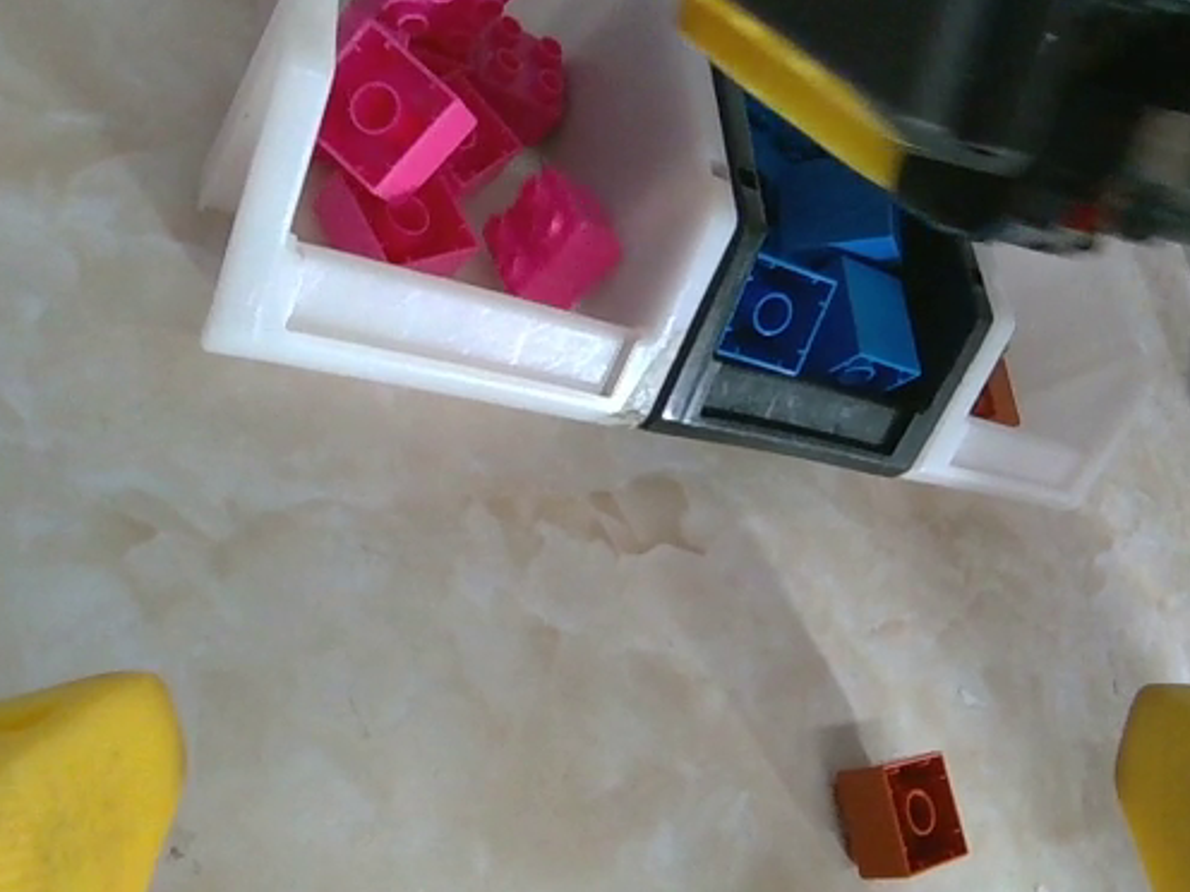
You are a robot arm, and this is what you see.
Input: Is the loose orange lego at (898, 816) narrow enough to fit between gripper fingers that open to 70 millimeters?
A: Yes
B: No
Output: A
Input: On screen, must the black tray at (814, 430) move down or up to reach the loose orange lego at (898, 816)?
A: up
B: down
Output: B
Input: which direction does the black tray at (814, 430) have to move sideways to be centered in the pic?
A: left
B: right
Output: A
